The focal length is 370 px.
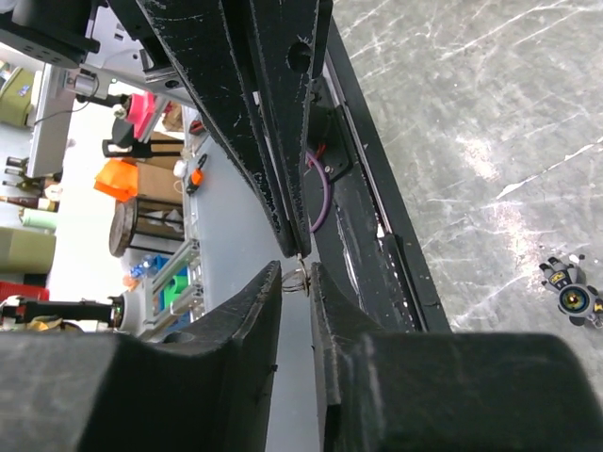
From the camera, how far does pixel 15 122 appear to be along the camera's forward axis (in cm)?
255.4

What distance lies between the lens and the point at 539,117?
0.358 m

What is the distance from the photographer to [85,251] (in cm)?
220.6

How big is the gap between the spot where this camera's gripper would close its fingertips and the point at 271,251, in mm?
515

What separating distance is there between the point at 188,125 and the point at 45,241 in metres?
1.587

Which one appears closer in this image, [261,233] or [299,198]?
[299,198]

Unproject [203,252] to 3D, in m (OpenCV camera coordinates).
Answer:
(-0.246, 0.068, 0.873)

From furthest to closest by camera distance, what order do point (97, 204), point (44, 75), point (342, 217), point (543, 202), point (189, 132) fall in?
1. point (97, 204)
2. point (189, 132)
3. point (44, 75)
4. point (342, 217)
5. point (543, 202)

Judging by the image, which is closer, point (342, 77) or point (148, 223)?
point (342, 77)

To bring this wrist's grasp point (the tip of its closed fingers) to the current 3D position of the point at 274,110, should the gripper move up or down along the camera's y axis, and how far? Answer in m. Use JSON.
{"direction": "up", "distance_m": 0.055}

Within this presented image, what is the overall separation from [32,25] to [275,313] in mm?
404

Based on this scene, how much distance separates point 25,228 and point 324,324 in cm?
263.9

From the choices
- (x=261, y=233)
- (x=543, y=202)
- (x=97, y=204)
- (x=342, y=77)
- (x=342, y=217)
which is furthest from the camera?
(x=97, y=204)

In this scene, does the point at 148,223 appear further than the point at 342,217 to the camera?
Yes

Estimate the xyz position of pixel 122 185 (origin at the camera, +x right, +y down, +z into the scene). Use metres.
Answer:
(-1.137, -0.238, 2.249)

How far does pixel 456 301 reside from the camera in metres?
0.391

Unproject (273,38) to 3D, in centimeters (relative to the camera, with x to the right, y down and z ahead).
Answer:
(-1.0, -5.3, 10.6)

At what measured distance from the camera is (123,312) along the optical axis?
1005 millimetres

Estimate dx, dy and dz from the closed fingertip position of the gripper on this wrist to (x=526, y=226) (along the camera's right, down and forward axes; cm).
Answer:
(21.4, -1.6, 20.3)

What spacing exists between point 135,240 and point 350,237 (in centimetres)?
195.2

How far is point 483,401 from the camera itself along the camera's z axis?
30 millimetres

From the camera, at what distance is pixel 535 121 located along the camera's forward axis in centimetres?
36.1

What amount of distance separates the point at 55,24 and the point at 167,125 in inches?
100.94

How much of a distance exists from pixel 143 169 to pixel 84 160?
475mm

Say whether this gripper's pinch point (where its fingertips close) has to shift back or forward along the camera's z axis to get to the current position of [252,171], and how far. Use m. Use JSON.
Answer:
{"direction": "back", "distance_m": 0.020}

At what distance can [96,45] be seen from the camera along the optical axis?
385 millimetres

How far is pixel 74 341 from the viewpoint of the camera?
3.4 centimetres
